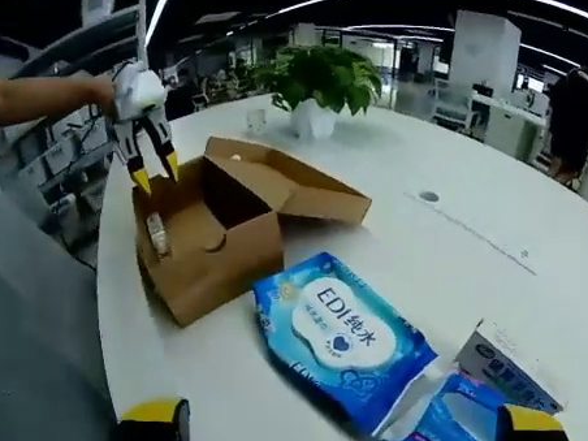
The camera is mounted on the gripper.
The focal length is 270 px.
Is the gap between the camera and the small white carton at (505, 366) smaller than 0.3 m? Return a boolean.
True
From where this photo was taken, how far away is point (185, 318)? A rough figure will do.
About 0.29 m from the camera.
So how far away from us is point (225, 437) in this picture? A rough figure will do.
Close to 0.18 m.
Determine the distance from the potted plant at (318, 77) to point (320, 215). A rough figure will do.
They're about 0.51 m apart.
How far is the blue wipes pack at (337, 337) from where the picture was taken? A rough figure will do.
Somewhere near 0.23 m.
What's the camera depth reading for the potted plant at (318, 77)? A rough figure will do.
The camera is 0.67 m from the potted plant at (318, 77).
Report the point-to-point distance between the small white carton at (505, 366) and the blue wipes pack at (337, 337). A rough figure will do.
I'd say 0.16 m.
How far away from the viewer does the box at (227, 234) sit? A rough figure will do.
Roughly 0.28 m from the viewpoint.
